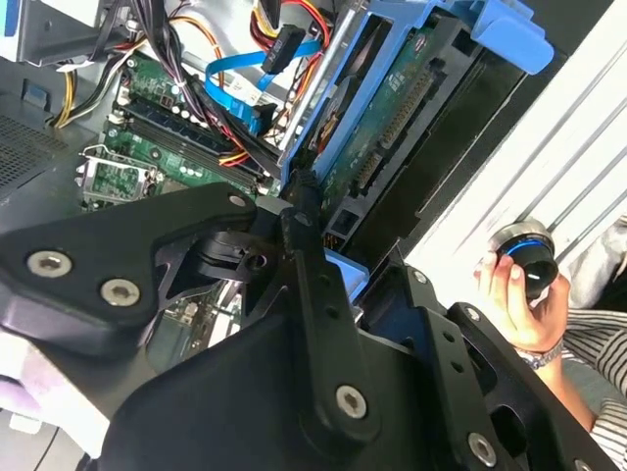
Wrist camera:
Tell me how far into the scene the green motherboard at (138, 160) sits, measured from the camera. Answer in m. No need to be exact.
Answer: around 0.38 m
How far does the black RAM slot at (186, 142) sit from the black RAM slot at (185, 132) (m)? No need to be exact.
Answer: around 0.01 m
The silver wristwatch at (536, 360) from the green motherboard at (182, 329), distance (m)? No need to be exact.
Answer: around 0.43 m
